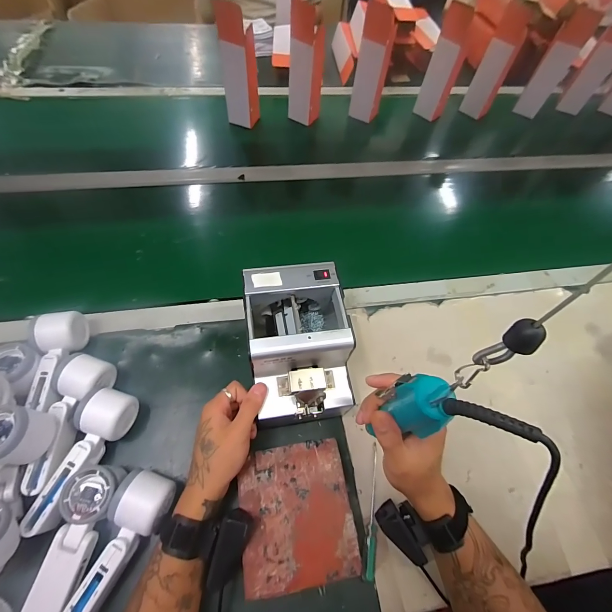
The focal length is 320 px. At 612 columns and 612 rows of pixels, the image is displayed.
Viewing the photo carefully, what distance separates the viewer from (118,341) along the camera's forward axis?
0.50 metres

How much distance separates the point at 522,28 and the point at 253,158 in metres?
0.70

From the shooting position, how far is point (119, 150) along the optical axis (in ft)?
2.92

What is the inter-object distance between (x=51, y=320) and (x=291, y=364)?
1.123 ft

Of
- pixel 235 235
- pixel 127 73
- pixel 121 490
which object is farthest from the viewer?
pixel 127 73

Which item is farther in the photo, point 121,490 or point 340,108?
point 340,108

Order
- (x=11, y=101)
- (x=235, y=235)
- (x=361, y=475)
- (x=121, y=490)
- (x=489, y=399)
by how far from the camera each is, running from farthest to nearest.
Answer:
(x=11, y=101)
(x=235, y=235)
(x=489, y=399)
(x=361, y=475)
(x=121, y=490)

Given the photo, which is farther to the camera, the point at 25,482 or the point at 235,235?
the point at 235,235

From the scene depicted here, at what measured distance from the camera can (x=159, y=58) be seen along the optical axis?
0.95 m

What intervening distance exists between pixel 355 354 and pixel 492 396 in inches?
8.94

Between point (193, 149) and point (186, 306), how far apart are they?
58.4 centimetres

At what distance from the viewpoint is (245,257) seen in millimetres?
649

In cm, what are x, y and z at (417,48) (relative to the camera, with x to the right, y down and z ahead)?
(33.7, -77.7, 97.6)

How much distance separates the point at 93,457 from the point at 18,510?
86 millimetres

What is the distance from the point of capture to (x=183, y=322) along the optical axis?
53.0cm

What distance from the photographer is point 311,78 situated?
74.7 cm

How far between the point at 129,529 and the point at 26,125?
97.0cm

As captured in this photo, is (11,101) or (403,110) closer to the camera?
(11,101)

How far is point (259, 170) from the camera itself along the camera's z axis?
2.409 ft

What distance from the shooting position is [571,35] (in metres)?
0.78

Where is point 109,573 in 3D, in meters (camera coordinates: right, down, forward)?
(-0.207, 0.282, 0.341)

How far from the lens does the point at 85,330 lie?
1.578 feet

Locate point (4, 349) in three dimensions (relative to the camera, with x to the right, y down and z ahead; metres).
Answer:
(-0.396, 0.057, 0.425)
